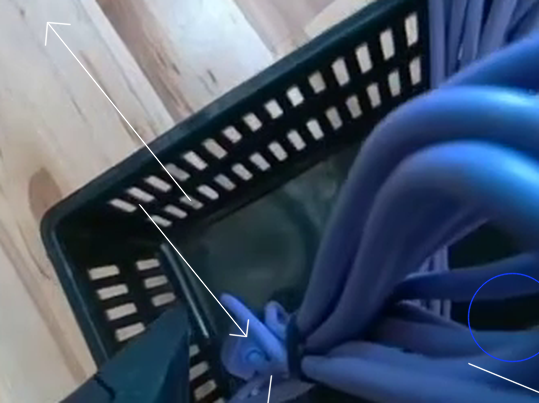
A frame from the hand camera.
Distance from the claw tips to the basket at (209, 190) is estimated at 7.9 cm.
